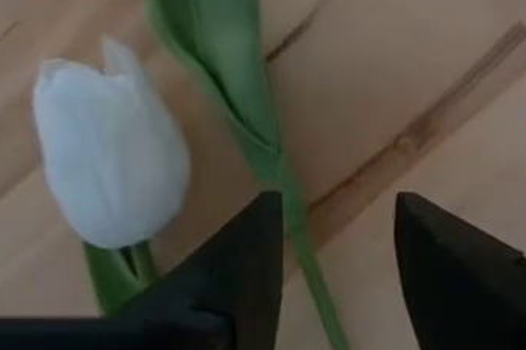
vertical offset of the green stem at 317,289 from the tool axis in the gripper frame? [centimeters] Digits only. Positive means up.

-3.0

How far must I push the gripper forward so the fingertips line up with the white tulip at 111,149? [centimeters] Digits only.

1.2

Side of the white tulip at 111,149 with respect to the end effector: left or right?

left

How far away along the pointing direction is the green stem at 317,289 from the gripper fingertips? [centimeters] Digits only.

1.5

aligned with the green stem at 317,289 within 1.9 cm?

No

